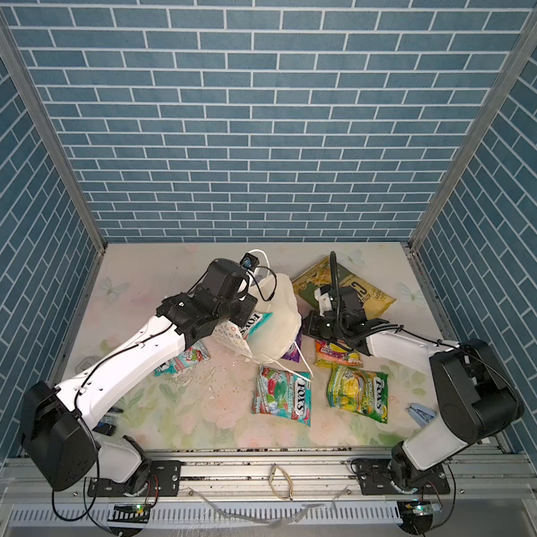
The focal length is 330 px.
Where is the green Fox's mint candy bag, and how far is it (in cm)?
(198, 353), 92.7 cm
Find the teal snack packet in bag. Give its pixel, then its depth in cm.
(281, 393), 84.1 cm
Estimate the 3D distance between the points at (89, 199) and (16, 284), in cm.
42.0
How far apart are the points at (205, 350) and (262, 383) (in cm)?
19.1
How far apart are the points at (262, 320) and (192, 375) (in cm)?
24.6
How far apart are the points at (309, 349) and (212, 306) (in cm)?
48.8
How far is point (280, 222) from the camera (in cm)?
119.4
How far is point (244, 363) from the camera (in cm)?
93.7
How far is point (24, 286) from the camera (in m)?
0.841
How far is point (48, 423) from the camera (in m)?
0.458
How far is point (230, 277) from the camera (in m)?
0.577
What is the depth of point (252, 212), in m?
1.163
